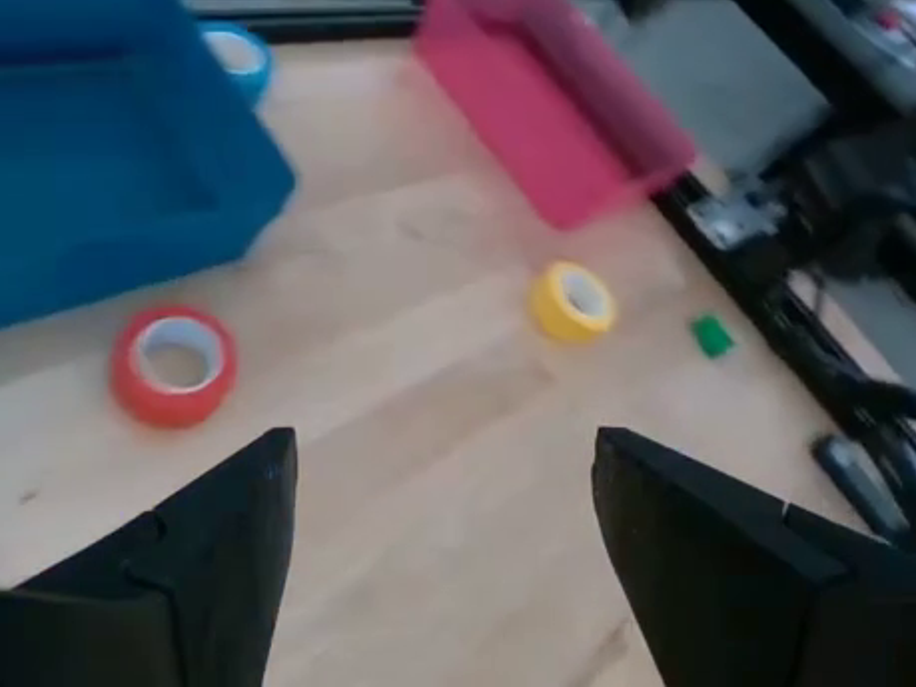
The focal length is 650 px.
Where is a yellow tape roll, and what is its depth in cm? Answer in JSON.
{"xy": [571, 304], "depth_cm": 48.6}
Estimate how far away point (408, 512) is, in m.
0.365
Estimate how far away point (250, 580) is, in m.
0.079
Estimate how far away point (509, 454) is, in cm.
41.8
